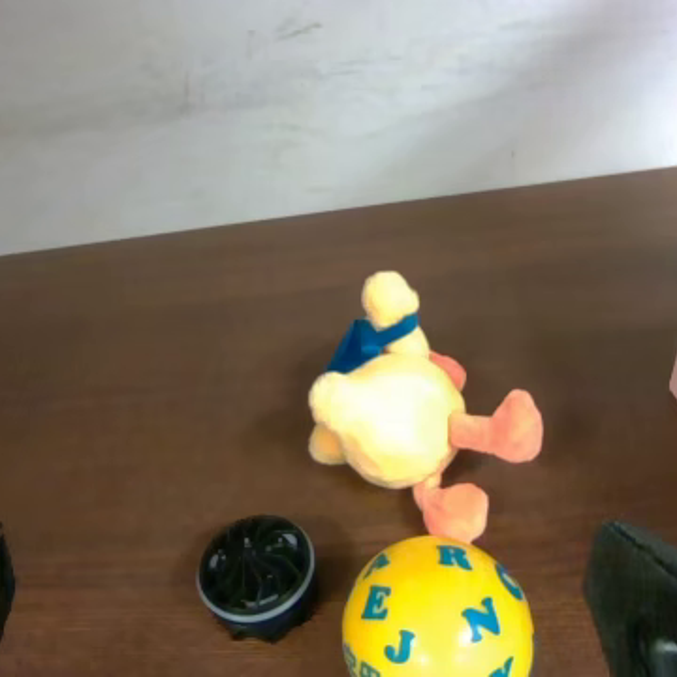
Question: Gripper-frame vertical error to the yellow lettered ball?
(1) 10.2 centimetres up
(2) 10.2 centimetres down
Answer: 2

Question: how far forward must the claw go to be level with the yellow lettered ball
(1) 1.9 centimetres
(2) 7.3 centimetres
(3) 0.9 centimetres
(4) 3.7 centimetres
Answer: 2

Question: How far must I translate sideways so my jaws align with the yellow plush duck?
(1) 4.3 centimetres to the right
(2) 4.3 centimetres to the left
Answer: 1

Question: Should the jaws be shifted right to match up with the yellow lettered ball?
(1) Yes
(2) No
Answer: 1

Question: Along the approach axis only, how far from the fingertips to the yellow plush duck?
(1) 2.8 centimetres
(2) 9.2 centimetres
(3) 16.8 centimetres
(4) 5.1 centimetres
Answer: 3

